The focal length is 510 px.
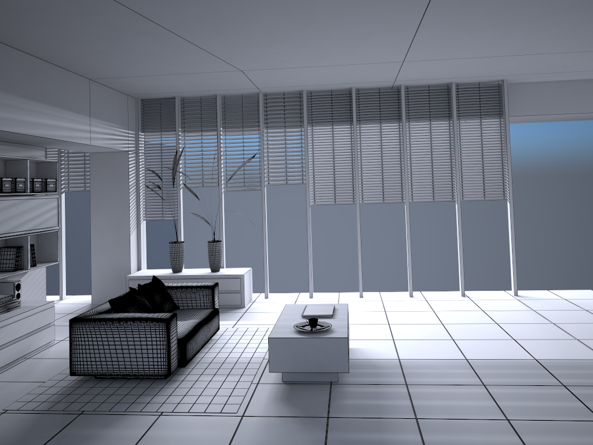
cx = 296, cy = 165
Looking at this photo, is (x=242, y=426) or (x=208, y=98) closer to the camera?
(x=242, y=426)

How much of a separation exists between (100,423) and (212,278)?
11.2 feet

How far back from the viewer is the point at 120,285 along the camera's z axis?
24.4 ft

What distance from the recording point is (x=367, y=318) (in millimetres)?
6177

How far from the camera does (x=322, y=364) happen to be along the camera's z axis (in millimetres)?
4108

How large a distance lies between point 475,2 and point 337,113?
3625 mm

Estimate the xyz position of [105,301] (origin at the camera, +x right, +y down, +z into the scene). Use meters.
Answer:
(-2.80, 1.98, 7.46)

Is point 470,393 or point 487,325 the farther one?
point 487,325

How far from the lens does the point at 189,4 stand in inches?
157

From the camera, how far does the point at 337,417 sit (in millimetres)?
3545

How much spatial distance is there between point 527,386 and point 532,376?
230 millimetres

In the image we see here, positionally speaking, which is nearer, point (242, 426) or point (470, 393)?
point (242, 426)

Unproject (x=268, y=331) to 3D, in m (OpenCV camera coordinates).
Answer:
(-0.31, 1.86, 5.75)

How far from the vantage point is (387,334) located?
550cm

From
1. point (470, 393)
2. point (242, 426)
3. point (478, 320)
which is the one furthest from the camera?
point (478, 320)

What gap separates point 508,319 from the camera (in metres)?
5.92

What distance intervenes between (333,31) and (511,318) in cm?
390

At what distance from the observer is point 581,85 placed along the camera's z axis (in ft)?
24.5

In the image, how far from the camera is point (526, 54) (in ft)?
19.3

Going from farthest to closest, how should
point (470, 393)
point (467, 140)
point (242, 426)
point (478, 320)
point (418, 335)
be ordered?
1. point (467, 140)
2. point (478, 320)
3. point (418, 335)
4. point (470, 393)
5. point (242, 426)

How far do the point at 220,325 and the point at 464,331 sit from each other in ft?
9.09

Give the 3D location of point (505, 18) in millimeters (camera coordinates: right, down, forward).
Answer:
(1872, -1316, 4577)

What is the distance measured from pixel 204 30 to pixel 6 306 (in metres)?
3.36
